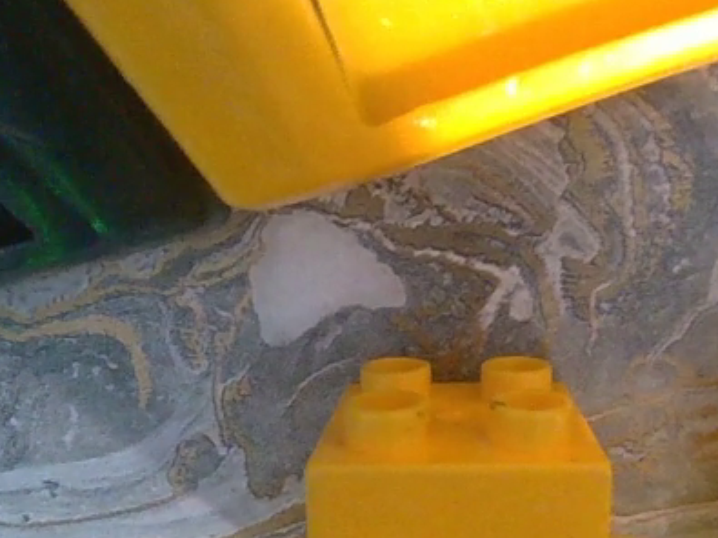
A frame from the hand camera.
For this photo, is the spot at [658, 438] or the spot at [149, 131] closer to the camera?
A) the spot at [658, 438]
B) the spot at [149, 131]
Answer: B
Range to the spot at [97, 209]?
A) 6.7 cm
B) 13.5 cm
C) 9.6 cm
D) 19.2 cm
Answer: A
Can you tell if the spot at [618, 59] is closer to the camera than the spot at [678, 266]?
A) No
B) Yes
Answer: B
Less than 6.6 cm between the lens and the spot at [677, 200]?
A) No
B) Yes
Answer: A
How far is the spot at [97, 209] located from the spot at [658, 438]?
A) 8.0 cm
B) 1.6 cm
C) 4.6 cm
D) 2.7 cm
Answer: A
